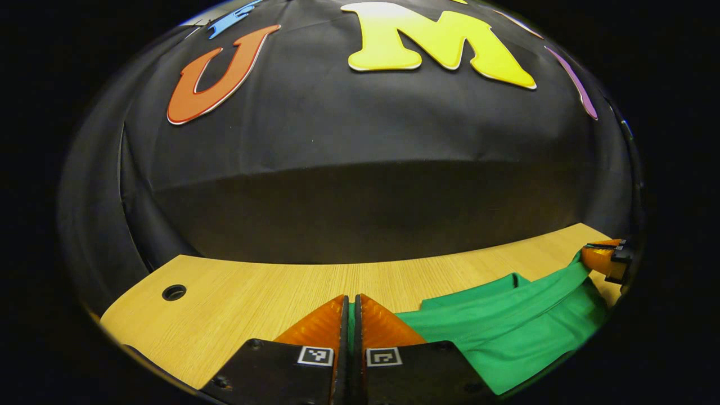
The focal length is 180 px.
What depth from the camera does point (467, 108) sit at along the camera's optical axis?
6.76 inches

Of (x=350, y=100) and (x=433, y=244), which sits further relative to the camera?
(x=433, y=244)

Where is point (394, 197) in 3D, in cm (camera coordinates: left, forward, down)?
(-4.4, 21.5, -1.1)

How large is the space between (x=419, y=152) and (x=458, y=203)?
95mm

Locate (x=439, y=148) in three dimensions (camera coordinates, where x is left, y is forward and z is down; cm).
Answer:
(-9.9, 19.3, -8.0)

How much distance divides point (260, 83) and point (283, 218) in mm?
214

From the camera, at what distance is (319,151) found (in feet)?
0.633

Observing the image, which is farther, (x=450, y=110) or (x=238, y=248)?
(x=238, y=248)

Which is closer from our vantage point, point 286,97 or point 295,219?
point 286,97

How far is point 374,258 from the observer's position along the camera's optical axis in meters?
0.252

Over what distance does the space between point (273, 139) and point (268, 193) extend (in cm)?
7.8

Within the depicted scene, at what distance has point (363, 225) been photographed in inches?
9.06

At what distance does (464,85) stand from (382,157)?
175 mm

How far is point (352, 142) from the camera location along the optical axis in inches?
7.50

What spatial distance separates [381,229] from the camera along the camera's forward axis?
0.761 feet

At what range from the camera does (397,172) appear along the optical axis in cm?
20.3

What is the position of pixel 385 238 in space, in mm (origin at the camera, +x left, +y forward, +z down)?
(-36, 238, 49)

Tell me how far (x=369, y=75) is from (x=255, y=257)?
34.2 centimetres

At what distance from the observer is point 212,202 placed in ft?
0.692

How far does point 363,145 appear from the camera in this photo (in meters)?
0.192

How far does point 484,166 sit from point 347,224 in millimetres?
206
